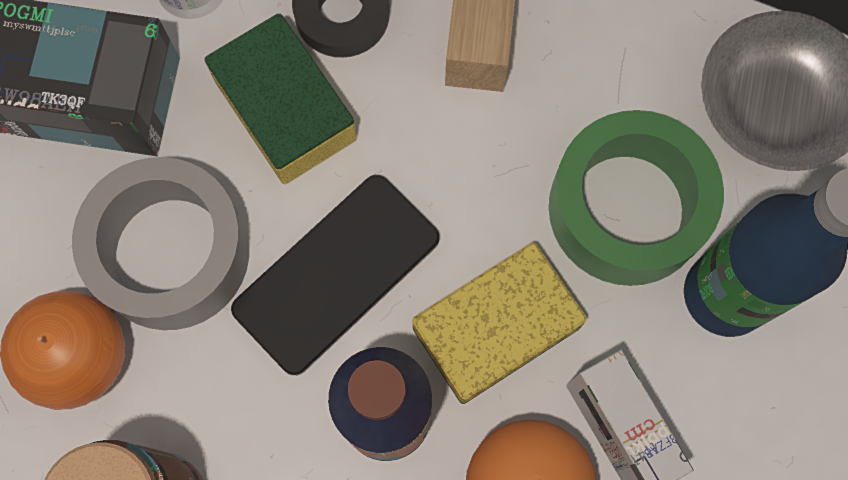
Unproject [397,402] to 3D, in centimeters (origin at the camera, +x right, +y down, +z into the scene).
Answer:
(-1.4, 8.5, 57.1)

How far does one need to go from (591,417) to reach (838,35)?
320 millimetres

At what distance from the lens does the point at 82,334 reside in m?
0.674

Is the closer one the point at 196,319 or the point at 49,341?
the point at 49,341

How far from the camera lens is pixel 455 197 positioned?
2.503 ft

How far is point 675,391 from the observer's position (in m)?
0.730

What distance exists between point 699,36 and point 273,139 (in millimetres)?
316

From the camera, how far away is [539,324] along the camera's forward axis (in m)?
0.708

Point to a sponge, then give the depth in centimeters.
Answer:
(498, 322), 70.8 centimeters

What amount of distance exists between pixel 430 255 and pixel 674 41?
238 millimetres

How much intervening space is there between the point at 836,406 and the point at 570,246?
0.675 ft

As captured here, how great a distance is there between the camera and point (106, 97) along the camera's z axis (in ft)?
2.331

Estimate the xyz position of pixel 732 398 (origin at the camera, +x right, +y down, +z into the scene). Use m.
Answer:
(0.205, 0.105, 0.729)

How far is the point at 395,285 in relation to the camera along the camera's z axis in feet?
2.441

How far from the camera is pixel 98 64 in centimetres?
71.6

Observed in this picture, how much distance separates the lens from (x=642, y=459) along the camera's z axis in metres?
0.650

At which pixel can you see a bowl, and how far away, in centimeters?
[780,90], 77.8 centimeters

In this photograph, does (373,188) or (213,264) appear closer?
(213,264)

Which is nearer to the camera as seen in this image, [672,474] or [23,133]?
[672,474]
